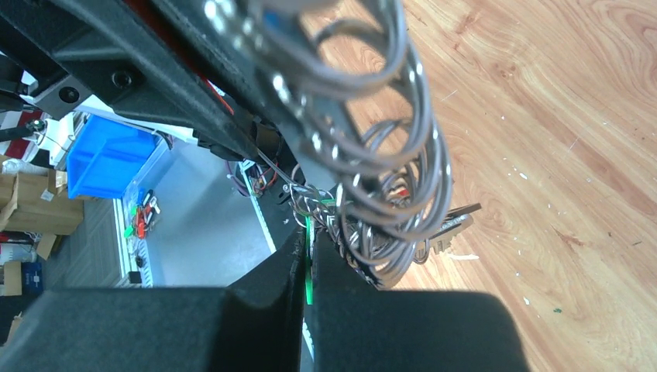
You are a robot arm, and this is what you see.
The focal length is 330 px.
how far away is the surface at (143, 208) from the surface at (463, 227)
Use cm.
About 73.0 centimeters.
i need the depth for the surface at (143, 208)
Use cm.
About 79.8 centimeters.
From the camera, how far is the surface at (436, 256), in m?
About 0.383 meters.
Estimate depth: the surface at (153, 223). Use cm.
About 77.2 centimeters.
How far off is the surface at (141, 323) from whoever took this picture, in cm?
About 3.1 centimeters.
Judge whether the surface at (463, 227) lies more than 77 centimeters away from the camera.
No.
